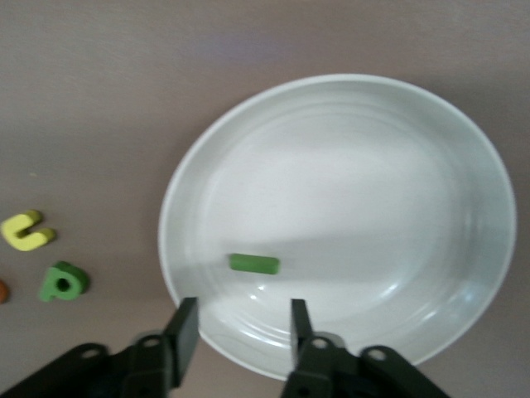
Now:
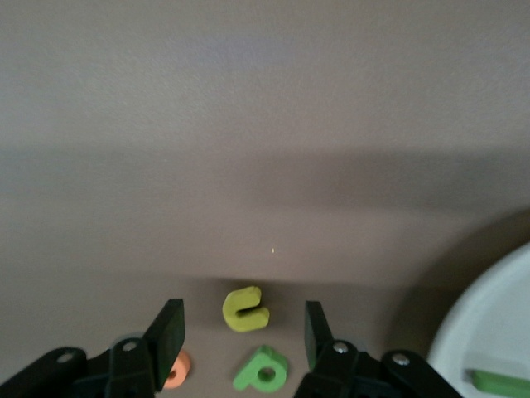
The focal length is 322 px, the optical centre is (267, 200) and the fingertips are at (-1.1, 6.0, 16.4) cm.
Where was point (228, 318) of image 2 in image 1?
[11, 240]
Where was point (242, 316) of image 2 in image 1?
[22, 237]
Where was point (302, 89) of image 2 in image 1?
out of view
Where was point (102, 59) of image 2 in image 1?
out of view
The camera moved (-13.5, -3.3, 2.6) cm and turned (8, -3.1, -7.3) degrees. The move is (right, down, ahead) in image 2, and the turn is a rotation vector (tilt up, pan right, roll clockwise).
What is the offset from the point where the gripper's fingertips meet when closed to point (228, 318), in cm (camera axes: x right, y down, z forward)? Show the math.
In image 1: (11, 240)
Lens distortion: small
With the camera's turn undone = (11, 240) rotated by (-8, 3.1, 7.3) degrees = (28, 252)
Disparity in x = 28 - 228 = -200 px
Pixels from centre = 28 - 267 = -239 px
Depth = (focal length * move right - pixels from centre * move ahead) / disparity = (322 * (-13.5) - (-239) * 2.6) / (-200) = (-4347 - (-621.4)) / (-200) = -3725.6 / (-200) = 18.6 cm
Right of the camera = (x - centre x) * depth / focal length = (228 - 267) * 18.6 / 322 = -2.3 cm
Down from the camera = (y - centre y) * depth / focal length = (318 - 200) * 18.6 / 322 = 6.8 cm
From the fingertips = (right, down, depth) - fingertips = (-2.3, 6.8, 18.6) - (-1.1, 6.0, 16.4) = (-1.2, 0.8, 2.2) cm
Would the fingertips close on that exact spot? no
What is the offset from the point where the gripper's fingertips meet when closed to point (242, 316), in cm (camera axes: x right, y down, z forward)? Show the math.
In image 1: (22, 237)
Lens distortion: small
With the camera's turn undone = (22, 237) rotated by (-8, 3.1, 7.3) degrees = (39, 251)
Disparity in x = 39 - 242 = -203 px
Pixels from centre = 39 - 267 = -228 px
Depth = (focal length * move right - pixels from centre * move ahead) / disparity = (322 * (-13.5) - (-228) * 2.6) / (-203) = (-4347 - (-592.8)) / (-203) = -3754.2 / (-203) = 18.5 cm
Right of the camera = (x - centre x) * depth / focal length = (242 - 267) * 18.5 / 322 = -1.4 cm
Down from the camera = (y - centre y) * depth / focal length = (316 - 200) * 18.5 / 322 = 6.7 cm
From the fingertips = (right, down, depth) - fingertips = (-1.4, 6.7, 18.5) - (-1.1, 6.0, 16.4) = (-0.3, 0.7, 2.1) cm
Would the fingertips close on that exact spot? no
